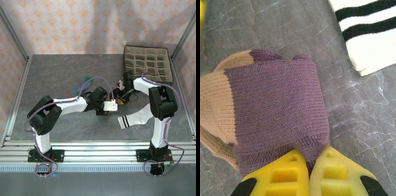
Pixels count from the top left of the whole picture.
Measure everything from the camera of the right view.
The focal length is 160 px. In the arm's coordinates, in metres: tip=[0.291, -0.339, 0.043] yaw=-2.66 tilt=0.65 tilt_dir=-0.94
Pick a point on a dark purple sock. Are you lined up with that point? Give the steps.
Dark purple sock: at (278, 106)
Where the gripper would land if lowered vertically: (317, 150)
Gap right in the picture ≈ -0.017 m
Gap up in the picture ≈ 0.029 m
Picture right, in the arm's axes = (cos(yaw), sin(yaw)) = (cos(-2.66), sin(-2.66)) = (-0.886, -0.463)
Picture up, in the arm's axes = (-sin(yaw), cos(yaw)) = (0.463, -0.886)
Move = gap right × picture right + gap up × picture up = -0.017 × (-0.886, -0.463) + 0.029 × (0.463, -0.886) = (0.028, -0.018) m
New position = tip + move = (0.291, -0.339) + (0.028, -0.018) = (0.319, -0.357) m
Distance to move = √(0.028² + (-0.018)²) = 0.033 m
Lined up (within 0.02 m)? 0.033 ≥ 0.02, so no
